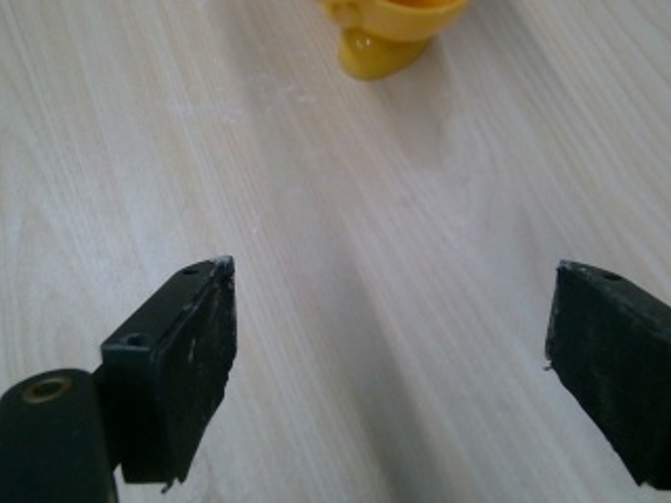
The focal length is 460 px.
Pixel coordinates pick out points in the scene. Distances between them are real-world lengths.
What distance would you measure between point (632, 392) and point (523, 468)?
0.347ft

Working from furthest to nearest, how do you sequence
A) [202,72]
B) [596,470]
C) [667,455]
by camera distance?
[202,72]
[596,470]
[667,455]

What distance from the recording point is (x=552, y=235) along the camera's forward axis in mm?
188

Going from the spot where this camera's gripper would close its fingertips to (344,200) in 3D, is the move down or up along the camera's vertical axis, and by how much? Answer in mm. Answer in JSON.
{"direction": "up", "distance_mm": 28}

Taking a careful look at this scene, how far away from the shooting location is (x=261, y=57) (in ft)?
0.698

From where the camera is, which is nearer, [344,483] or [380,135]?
[344,483]

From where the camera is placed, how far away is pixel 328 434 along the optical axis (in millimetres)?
165

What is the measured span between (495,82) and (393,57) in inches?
2.02

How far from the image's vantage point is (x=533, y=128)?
0.663 ft

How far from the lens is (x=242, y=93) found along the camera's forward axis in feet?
0.680

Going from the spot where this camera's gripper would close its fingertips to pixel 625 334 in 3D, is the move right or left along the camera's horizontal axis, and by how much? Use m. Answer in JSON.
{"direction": "right", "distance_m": 0.036}

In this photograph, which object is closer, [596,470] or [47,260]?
[596,470]

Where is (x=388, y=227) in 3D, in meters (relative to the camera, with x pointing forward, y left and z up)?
(0.188, -0.022, 0.010)

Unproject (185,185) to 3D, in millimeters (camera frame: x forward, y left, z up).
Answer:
(195, 63, 28)

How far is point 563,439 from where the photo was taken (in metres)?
0.163

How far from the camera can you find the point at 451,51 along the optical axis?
0.214 metres

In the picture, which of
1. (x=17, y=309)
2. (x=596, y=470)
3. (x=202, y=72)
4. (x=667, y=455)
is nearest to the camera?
(x=667, y=455)

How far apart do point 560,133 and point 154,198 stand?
18.0 cm

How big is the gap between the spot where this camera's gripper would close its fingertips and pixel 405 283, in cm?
7.1

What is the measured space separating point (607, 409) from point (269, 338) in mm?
122

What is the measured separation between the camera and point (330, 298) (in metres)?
0.179

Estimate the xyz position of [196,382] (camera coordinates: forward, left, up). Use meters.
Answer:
(0.077, 0.023, -0.022)

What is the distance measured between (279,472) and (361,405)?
0.121 feet

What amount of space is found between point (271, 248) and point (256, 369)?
1.89 inches

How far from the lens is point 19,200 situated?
0.635ft

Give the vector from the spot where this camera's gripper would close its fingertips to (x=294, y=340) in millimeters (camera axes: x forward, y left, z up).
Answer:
(63, 27, -28)

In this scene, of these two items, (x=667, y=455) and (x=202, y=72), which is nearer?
(x=667, y=455)
